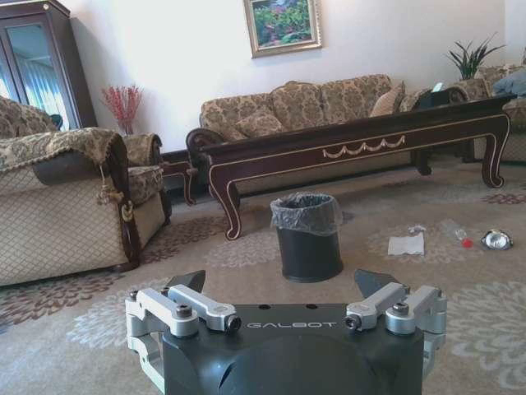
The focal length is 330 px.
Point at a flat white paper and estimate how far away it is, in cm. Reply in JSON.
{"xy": [406, 243], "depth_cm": 126.8}
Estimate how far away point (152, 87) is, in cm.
347.9
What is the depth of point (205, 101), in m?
3.56
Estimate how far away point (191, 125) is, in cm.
355.2
